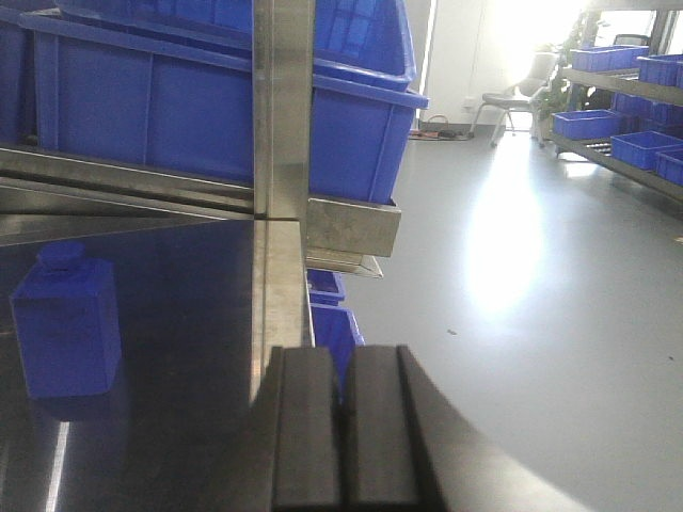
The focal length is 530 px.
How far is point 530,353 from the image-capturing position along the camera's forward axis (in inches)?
61.44

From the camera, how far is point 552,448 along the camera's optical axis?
1.220 m

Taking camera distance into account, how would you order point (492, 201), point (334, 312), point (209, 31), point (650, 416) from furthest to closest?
point (492, 201) → point (650, 416) → point (334, 312) → point (209, 31)

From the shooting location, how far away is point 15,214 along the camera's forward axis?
56.5 centimetres

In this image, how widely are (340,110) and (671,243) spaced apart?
2.315 meters

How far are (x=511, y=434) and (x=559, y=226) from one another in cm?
153.0

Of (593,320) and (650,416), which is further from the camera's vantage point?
(593,320)

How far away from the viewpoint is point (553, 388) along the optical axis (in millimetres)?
1417

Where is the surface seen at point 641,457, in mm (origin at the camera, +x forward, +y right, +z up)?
(1206, 688, -503)

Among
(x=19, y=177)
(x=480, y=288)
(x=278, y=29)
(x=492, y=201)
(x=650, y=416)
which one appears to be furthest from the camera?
(x=492, y=201)

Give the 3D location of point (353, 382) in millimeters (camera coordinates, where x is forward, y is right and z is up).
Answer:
(99, 2, -27)

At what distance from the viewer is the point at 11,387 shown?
312mm

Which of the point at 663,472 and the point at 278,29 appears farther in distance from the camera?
the point at 663,472

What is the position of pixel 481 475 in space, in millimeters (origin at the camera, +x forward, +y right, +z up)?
(71, 19, -32)

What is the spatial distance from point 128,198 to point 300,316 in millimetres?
304

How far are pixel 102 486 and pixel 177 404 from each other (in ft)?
0.206

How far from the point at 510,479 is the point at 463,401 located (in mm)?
1371

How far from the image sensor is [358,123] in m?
0.637

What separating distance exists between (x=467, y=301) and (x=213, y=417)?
5.299ft

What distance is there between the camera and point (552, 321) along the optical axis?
5.690 feet

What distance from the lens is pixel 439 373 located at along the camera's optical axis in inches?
57.76

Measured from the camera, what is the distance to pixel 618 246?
2335 mm

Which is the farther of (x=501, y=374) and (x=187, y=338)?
(x=501, y=374)
